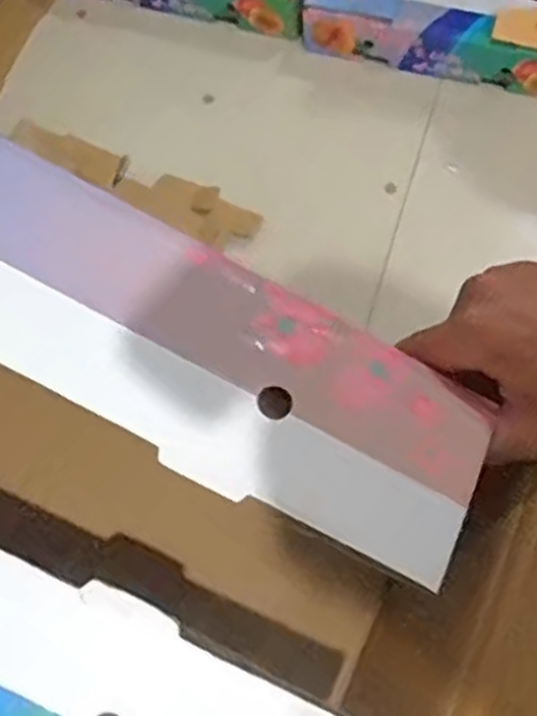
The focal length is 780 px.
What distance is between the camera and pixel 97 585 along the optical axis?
303 mm

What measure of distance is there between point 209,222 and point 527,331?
2.357 ft

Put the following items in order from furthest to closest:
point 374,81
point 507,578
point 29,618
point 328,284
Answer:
point 374,81 > point 328,284 > point 507,578 > point 29,618

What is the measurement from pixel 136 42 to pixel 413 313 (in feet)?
2.00

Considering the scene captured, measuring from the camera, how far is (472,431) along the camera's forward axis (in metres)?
0.34

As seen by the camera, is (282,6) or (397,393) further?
(282,6)

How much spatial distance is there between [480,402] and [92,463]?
0.19 metres

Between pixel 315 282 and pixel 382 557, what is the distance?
27.45 inches

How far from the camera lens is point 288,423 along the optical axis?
1.075ft

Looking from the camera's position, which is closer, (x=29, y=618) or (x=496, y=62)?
(x=29, y=618)

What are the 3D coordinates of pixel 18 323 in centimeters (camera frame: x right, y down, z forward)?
(-10.2, -1.5, 32.7)

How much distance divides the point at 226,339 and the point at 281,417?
0.136ft

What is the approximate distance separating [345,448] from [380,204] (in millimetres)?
779

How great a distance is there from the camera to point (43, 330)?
0.33 m

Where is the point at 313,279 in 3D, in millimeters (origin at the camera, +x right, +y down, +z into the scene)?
(58, -102, 993)

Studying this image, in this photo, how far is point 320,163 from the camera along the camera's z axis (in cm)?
108.4

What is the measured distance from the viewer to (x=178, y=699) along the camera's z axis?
29.5 centimetres

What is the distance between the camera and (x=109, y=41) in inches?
45.34

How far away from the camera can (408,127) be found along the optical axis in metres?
1.08

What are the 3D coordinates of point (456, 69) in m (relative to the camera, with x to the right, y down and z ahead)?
(0.268, -0.410, 1.060)

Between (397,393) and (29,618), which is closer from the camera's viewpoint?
(29,618)

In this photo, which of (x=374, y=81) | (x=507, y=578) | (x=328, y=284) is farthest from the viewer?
(x=374, y=81)

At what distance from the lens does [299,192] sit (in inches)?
42.90
